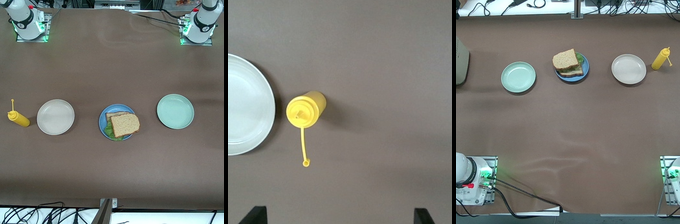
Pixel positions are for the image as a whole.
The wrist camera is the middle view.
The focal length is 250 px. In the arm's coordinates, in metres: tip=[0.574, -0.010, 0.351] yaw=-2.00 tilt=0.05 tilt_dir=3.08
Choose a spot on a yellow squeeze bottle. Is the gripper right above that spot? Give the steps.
Yellow squeeze bottle: pixel (305, 109)
Where the gripper would land: (349, 123)
Error right in the image: about -0.058 m
Error up in the image: about 0.046 m
Image right, in the arm's axes = (cos(yaw), sin(yaw)) = (cos(-2.00), sin(-2.00)) = (-0.416, -0.909)
Image up, in the arm's axes = (-sin(yaw), cos(yaw)) = (0.909, -0.416)
Move = error right * image right + error up * image up = -0.058 * (-0.416, -0.909) + 0.046 * (0.909, -0.416) = (0.066, 0.034) m
Goal = tip + move = (0.574, -0.010) + (0.066, 0.034) = (0.640, 0.024) m
Length of the move = sqrt(0.066^2 + 0.034^2) = 0.074 m
Lined up (within 0.02 m)? 0.074 >= 0.02, so no
